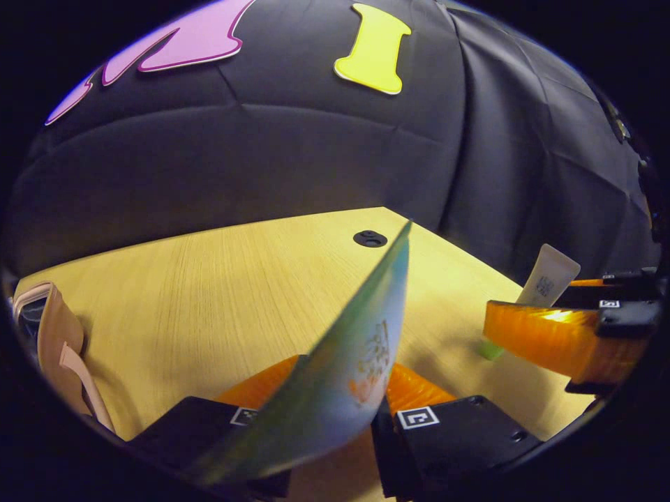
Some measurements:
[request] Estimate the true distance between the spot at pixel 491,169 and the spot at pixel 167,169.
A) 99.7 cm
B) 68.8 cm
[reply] B
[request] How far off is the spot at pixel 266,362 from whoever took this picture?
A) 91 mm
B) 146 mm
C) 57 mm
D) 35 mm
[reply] B
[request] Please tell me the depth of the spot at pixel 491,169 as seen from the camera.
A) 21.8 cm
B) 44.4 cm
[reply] B
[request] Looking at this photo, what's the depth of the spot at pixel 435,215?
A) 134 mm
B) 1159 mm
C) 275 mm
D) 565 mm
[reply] D
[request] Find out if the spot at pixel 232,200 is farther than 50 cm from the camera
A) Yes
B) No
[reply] B
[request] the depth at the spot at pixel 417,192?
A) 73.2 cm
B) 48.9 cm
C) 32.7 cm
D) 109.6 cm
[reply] B
